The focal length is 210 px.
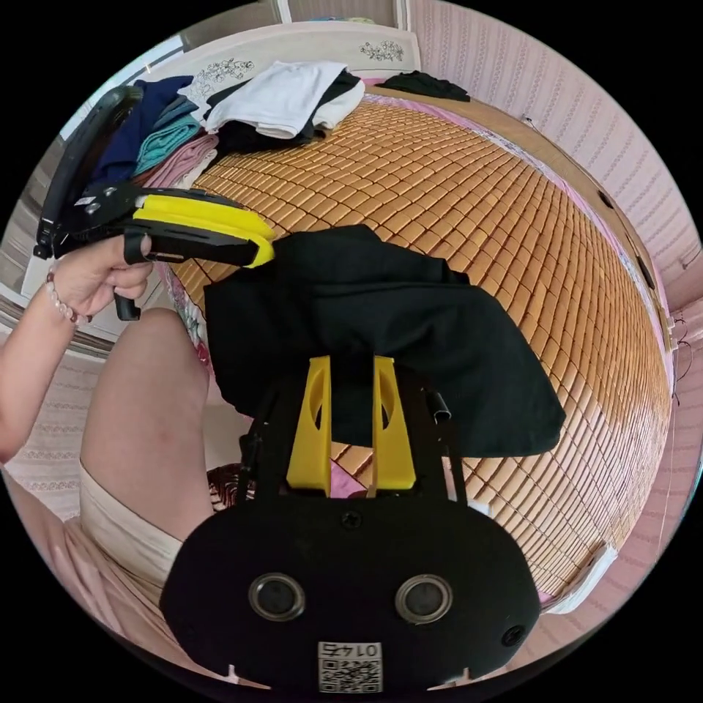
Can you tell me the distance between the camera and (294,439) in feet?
0.23

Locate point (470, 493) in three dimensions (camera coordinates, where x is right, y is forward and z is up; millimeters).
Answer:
(120, 161, -138)

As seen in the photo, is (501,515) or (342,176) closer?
(501,515)

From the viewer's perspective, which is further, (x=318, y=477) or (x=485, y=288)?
(x=485, y=288)

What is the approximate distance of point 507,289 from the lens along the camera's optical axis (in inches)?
7.80

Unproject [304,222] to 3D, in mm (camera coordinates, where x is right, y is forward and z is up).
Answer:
(-62, 228, 174)

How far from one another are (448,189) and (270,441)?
1.242 feet

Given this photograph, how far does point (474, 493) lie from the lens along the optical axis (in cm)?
16.1

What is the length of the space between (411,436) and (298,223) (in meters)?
0.27

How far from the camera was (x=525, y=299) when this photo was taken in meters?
0.20

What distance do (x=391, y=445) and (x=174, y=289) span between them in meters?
0.36

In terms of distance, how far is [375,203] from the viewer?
22.4 cm

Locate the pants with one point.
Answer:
(410, 344)

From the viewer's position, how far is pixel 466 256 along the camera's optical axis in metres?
0.21

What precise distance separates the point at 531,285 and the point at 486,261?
0.07m

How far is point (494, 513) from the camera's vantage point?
6.03 inches

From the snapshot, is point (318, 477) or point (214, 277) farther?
point (214, 277)

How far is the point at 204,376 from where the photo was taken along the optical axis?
239mm

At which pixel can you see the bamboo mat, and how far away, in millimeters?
[512, 220], 222 millimeters
